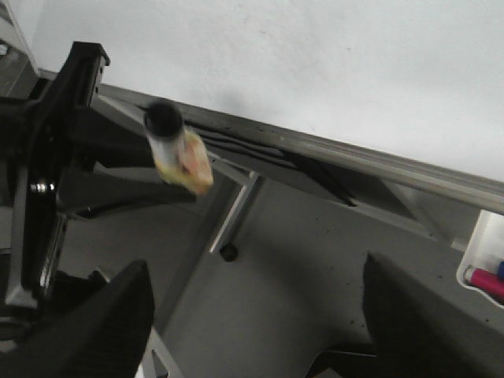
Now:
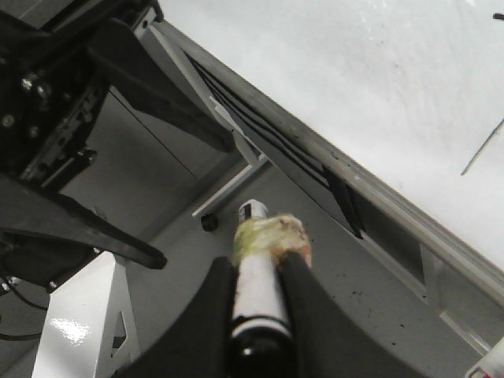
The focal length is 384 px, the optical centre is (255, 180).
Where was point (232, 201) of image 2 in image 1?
[242, 226]
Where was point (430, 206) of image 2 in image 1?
[338, 134]
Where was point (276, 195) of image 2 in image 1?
[280, 203]
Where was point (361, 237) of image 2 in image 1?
[353, 204]
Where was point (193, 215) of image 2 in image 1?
[211, 251]
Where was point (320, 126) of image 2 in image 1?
[240, 110]
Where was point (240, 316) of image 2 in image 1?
moved
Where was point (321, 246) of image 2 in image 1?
[338, 233]
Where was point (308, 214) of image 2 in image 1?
[312, 209]
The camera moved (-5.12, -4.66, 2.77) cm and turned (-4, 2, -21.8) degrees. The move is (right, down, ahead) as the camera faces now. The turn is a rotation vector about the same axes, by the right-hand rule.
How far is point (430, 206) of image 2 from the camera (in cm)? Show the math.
Match in image 1: (338, 134)
Lens distortion: small
Corrected for the turn = (338, 134) rotated by (4, -2, 21.8) degrees = (341, 139)
Parallax in x = 341 − 430 = -89 px
Pixels from centre = 341 − 255 = 86 px
Depth = (focal length × move right − pixels from centre × move ahead) / parallax = (384 × (-5.12) − 86 × 2.77) / (-89) = (-1966.08 − 238.22) / (-89) = -2204.3 / (-89) = 24.8 cm
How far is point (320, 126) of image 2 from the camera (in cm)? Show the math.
Match in image 1: (240, 110)
Lens distortion: small
Corrected for the turn = (240, 110) rotated by (4, -2, 21.8) degrees = (259, 79)
Parallax in x = 259 − 320 = -61 px
Pixels from centre = 259 − 255 = 4 px
Depth = (focal length × move right − pixels from centre × move ahead) / parallax = (384 × (-5.12) − 4 × 2.77) / (-61) = (-1966.08 − 11.08) / (-61) = -1977.16 / (-61) = 32.4 cm
